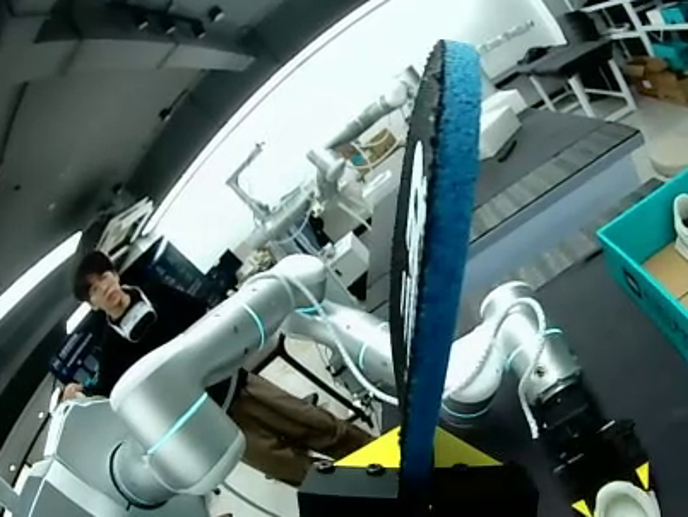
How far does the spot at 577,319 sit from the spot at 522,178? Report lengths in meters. About 0.84 metres, straight-line.
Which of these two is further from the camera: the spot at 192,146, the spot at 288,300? That would be the spot at 192,146.
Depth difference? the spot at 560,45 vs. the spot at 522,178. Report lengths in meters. It's 2.04 metres farther away.
